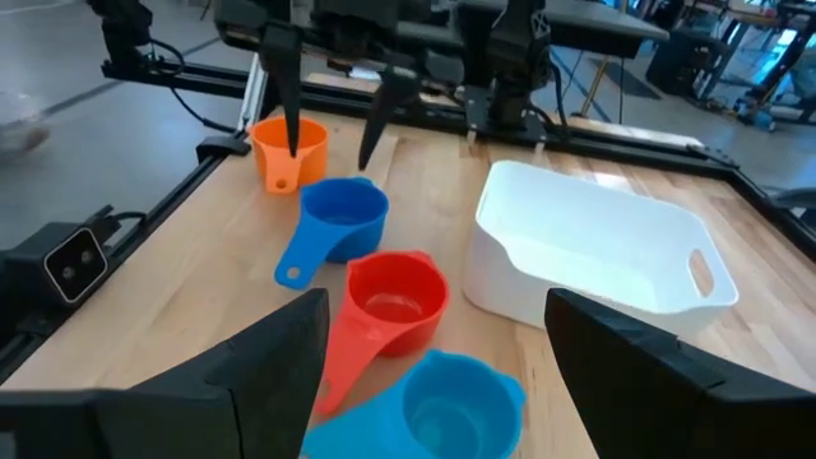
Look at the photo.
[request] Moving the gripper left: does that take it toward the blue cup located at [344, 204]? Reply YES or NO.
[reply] YES
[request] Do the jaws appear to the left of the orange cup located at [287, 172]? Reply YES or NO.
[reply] NO
